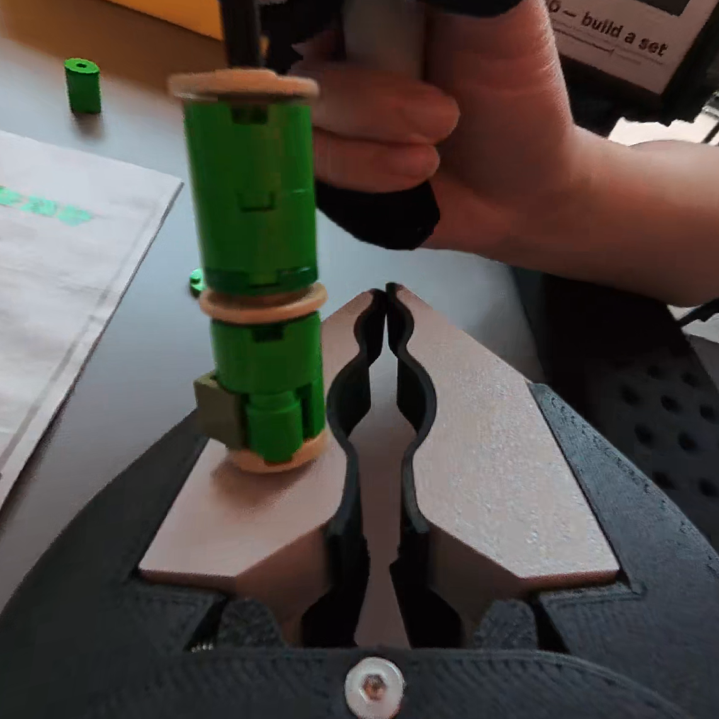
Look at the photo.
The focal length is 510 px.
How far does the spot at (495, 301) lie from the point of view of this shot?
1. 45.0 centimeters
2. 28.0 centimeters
2

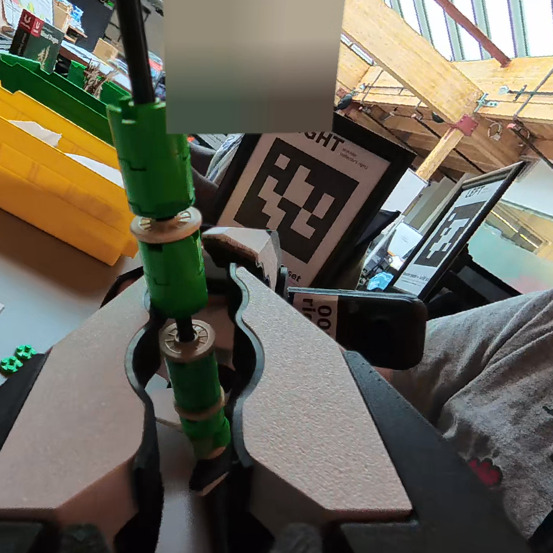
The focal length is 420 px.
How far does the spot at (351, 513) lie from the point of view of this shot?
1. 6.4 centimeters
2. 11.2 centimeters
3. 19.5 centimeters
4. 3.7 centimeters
1

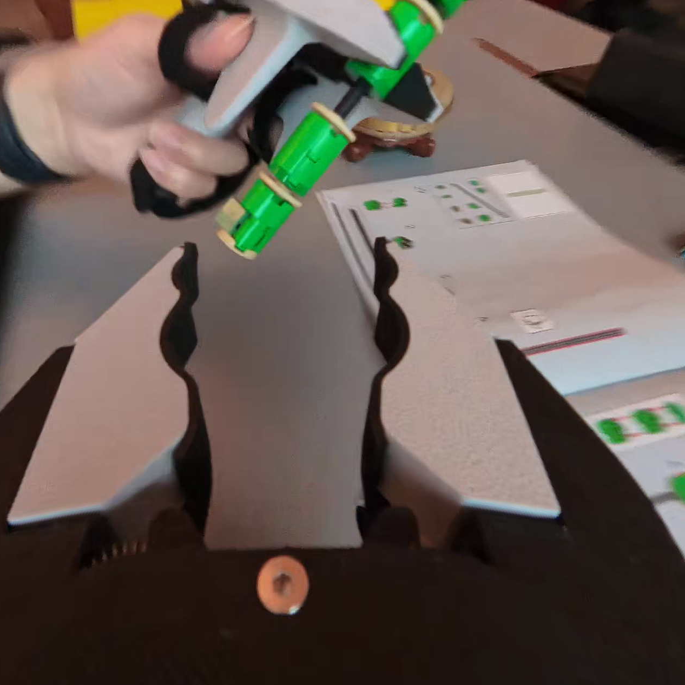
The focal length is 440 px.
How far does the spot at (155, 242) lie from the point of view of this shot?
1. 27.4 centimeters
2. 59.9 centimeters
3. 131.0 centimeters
1

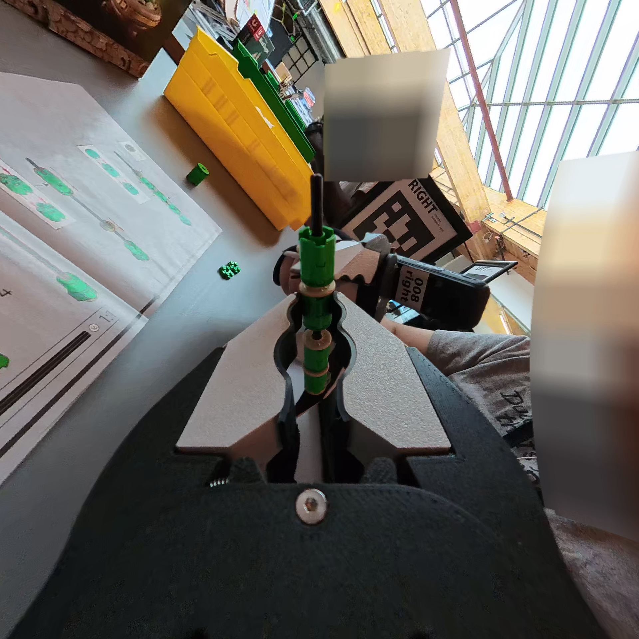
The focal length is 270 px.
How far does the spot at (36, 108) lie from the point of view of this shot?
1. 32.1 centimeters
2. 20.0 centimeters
2

